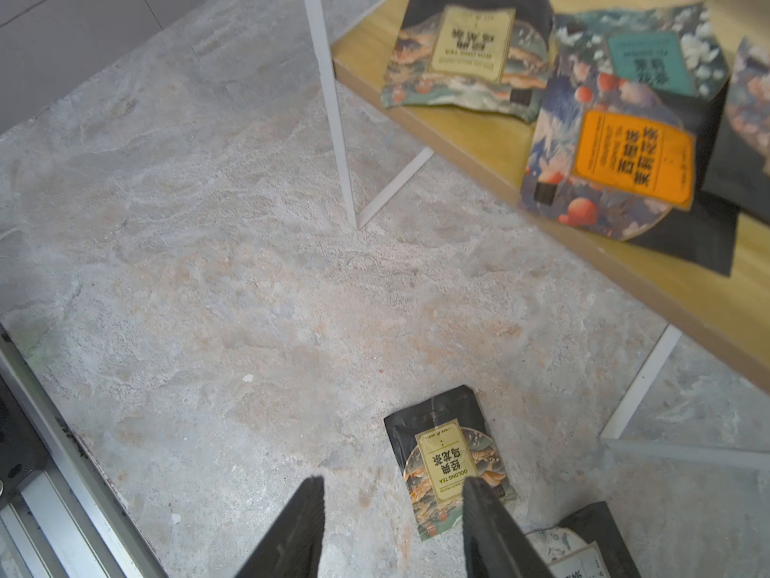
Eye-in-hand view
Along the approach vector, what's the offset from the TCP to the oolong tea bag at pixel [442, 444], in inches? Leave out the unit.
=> 5.0
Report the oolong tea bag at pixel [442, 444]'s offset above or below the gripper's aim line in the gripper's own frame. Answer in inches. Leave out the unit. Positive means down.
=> 4.8
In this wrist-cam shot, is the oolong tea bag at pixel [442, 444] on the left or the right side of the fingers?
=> right
